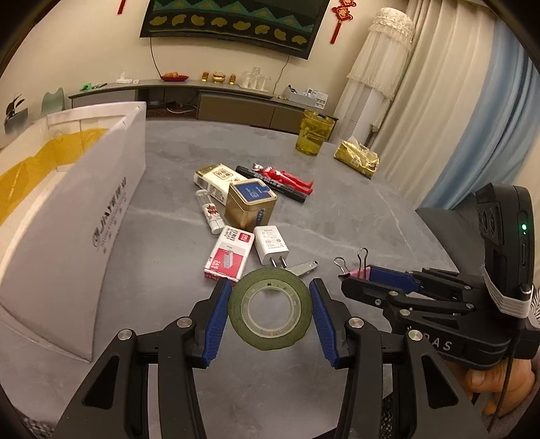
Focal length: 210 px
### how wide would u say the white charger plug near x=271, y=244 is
0.034 metres

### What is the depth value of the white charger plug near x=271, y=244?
0.235 metres

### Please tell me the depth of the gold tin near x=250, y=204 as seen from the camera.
0.228 metres

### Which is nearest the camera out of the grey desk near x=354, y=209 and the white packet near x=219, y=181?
the white packet

